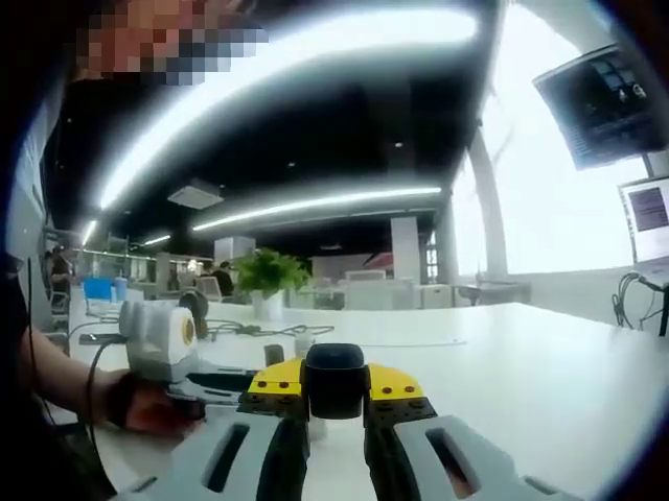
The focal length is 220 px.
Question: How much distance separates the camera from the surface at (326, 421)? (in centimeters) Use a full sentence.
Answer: The surface at (326, 421) lies at roughly 20.8 centimeters from the camera.

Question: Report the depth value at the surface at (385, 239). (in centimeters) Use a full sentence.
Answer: From the viewpoint of this photo, the surface at (385, 239) is 532.7 centimeters away.

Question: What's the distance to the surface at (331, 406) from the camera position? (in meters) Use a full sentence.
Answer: Relative to the camera, the surface at (331, 406) sits at a depth of 0.093 meters.

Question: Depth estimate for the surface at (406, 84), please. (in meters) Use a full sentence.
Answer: The surface at (406, 84) is at a depth of 1.619 meters.

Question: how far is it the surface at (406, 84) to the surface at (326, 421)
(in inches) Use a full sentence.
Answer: The vector from the surface at (406, 84) to the surface at (326, 421) has a length of 96.9 inches.

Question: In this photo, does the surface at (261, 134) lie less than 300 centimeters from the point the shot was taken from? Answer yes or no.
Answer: yes

